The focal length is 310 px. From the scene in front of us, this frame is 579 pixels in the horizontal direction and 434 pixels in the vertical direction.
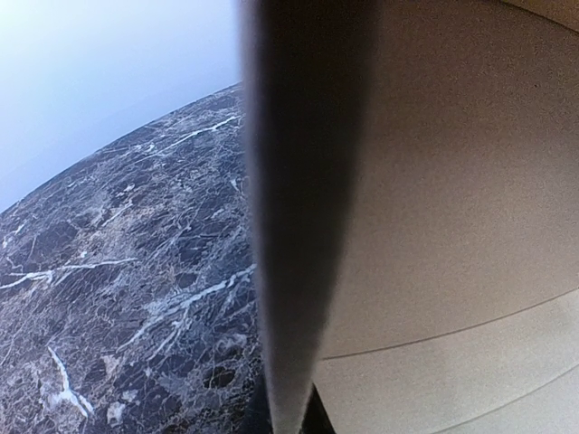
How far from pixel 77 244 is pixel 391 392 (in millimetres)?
295

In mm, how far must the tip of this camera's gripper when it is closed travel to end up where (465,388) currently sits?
125

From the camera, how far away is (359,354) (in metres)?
0.168

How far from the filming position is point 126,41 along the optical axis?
430 millimetres

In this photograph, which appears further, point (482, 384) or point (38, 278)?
point (38, 278)

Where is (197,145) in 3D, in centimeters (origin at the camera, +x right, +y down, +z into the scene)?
(-11.4, -10.0, 40.6)

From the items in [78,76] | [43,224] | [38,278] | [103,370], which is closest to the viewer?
[103,370]

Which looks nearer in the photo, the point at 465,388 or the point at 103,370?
the point at 465,388

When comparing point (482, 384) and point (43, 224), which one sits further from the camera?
point (43, 224)

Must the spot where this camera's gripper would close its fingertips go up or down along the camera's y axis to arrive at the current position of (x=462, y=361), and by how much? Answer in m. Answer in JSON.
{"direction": "down", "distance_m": 0.034}

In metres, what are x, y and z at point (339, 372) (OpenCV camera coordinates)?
(0.033, 0.088, 0.161)

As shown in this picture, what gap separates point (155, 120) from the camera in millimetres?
512

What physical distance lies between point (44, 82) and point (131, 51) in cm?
16.7

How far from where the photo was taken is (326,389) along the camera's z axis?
0.154 meters

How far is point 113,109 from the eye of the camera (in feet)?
1.517

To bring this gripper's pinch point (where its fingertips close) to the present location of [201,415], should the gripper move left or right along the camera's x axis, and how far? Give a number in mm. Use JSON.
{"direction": "left", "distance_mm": 47}

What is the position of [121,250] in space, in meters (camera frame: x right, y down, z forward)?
(-0.143, 0.029, 0.251)

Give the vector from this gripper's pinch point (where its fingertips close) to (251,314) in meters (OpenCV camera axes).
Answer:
(-0.023, 0.010, 0.107)

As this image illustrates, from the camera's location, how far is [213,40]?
590mm

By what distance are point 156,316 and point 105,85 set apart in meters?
0.427

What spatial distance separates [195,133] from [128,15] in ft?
0.859

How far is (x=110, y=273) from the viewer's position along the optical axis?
0.231m

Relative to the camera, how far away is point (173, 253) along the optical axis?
24.8 cm

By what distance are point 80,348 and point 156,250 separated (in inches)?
4.16

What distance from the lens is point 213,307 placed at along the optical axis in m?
0.204

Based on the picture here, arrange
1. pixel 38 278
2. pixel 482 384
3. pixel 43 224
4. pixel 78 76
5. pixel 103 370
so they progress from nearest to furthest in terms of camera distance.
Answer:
pixel 482 384
pixel 103 370
pixel 38 278
pixel 43 224
pixel 78 76

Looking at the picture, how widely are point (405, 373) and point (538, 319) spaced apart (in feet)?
0.387
